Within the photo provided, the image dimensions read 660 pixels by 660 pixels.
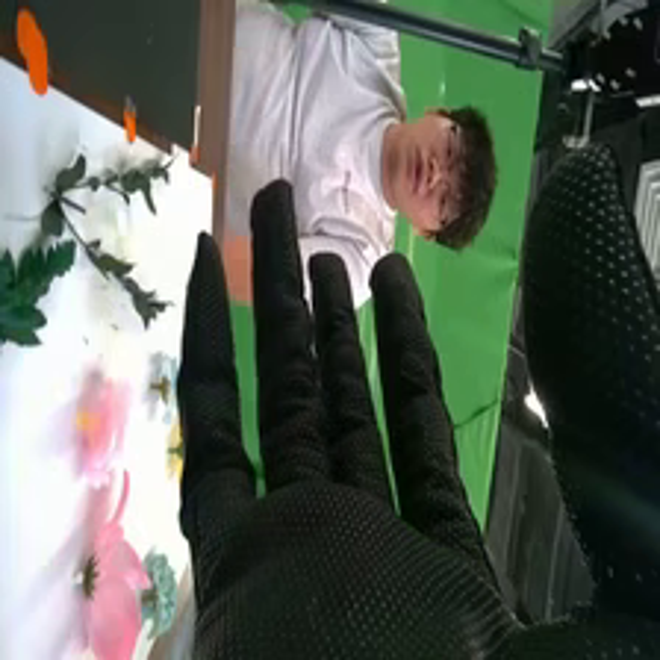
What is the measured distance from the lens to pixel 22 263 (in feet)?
0.557

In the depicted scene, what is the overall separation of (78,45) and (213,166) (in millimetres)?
245

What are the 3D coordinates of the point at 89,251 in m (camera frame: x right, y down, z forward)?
(-0.161, -0.028, 0.219)

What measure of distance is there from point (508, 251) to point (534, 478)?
1.609 metres

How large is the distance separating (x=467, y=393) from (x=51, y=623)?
5.235 feet

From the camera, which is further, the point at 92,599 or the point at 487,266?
the point at 487,266

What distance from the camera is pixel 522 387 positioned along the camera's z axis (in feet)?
9.560

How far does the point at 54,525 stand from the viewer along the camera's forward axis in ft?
0.667

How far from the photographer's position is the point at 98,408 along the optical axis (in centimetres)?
23.5

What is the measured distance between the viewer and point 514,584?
105.68 inches

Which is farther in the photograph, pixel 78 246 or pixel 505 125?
pixel 505 125

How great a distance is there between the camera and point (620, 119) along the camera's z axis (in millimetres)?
2413

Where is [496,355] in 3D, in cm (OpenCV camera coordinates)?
(77.9, 7.3, 158.2)

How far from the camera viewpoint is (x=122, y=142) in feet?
0.803

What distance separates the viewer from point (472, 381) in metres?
1.579

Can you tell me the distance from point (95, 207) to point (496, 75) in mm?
1663

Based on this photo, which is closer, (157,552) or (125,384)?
(125,384)

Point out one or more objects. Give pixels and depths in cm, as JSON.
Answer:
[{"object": "pink flowers", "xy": [110, 602], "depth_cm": 22.7}]
